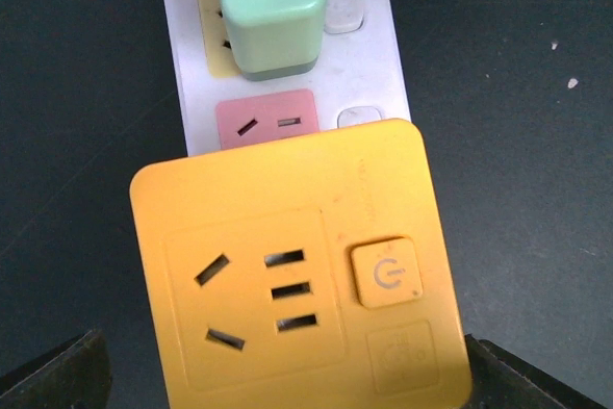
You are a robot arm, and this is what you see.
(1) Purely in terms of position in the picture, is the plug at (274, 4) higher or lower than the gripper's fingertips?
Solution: higher
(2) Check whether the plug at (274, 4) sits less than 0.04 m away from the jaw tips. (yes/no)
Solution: no
